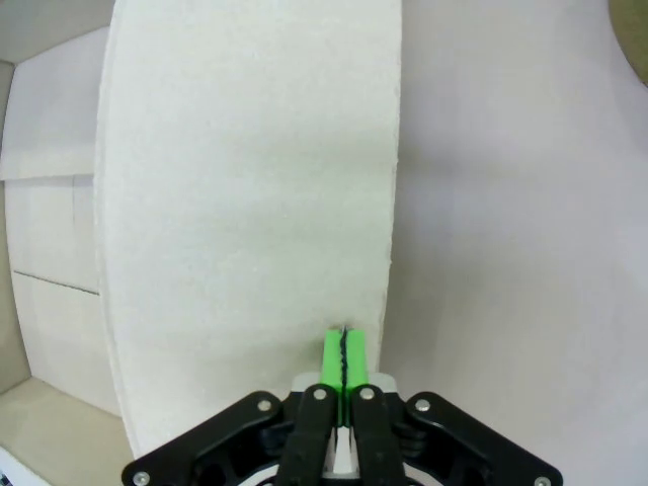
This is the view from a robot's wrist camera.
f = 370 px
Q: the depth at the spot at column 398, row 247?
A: about 8.2 in
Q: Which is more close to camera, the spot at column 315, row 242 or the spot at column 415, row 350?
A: the spot at column 315, row 242
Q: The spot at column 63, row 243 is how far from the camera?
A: about 9.9 in
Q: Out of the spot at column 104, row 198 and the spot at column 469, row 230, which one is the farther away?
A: the spot at column 469, row 230
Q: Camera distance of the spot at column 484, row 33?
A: about 6.9 in
